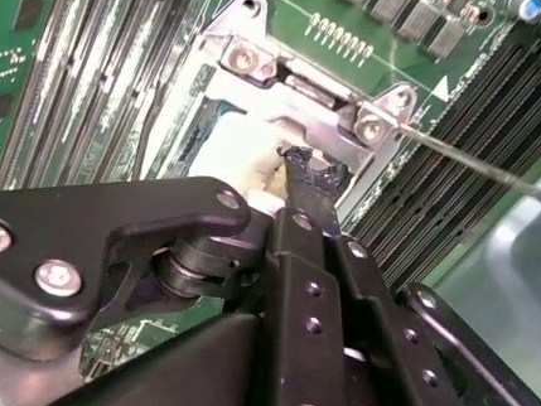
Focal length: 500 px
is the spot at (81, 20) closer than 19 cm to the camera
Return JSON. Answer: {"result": true}
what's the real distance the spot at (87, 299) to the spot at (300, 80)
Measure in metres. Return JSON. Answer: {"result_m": 0.105}
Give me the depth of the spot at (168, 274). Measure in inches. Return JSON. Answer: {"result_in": 4.2}
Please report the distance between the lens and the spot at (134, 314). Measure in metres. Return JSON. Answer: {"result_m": 0.099}
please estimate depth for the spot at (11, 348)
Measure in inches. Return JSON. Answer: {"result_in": 2.6}
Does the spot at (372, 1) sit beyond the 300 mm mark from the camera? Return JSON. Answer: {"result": false}
